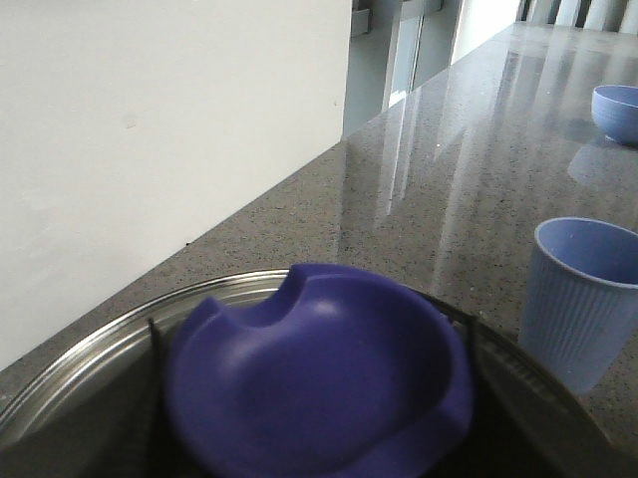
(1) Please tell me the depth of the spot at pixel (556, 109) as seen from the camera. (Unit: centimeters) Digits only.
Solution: 97.7
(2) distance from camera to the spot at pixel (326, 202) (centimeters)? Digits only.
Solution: 58.5
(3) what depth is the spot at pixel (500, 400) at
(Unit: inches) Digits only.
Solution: 3.0
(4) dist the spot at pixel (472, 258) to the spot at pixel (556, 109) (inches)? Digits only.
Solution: 24.6
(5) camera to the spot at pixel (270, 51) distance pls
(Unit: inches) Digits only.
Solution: 20.8
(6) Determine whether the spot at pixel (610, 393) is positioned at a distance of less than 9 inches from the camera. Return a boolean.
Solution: False
